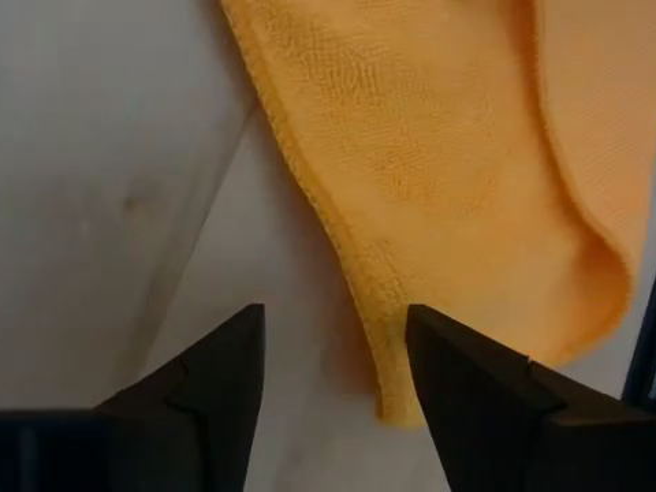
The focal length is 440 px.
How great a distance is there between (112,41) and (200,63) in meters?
0.021

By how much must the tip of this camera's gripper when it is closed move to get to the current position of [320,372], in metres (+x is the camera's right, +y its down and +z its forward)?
(-0.006, 0.019, 0.027)

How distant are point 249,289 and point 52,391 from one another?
5.4 centimetres

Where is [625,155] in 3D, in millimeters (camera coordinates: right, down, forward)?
(114, -35, 177)

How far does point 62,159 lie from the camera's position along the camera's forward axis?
99 millimetres

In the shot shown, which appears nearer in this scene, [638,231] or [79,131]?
[79,131]

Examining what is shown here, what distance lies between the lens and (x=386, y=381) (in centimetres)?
12.9

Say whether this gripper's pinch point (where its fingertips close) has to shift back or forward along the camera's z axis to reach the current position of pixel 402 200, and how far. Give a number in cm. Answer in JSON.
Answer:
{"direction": "forward", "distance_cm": 2.2}

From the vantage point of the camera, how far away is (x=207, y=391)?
0.062 m

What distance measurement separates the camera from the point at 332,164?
0.123 metres

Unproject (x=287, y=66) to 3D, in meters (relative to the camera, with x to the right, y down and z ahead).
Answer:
(-0.011, -0.048, 0.117)

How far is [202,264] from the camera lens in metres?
0.117

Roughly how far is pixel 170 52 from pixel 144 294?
62mm

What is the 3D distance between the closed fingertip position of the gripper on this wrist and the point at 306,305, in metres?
0.026

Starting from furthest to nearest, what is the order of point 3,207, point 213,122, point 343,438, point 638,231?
point 638,231
point 343,438
point 213,122
point 3,207

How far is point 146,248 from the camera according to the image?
0.359ft

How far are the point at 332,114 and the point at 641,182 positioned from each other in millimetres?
136

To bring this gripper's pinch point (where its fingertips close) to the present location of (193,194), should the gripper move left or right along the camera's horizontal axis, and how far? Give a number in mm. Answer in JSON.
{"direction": "left", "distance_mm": 39}

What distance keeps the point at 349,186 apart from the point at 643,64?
0.144 m

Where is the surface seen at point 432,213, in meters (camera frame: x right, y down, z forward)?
(0.031, -0.010, 0.136)

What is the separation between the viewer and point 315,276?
0.135 meters

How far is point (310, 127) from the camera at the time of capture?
12.0 centimetres

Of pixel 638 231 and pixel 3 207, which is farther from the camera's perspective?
pixel 638 231

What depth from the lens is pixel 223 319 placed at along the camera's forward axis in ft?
0.395

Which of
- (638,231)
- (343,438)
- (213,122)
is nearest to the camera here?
(213,122)

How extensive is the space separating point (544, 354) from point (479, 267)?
0.151ft
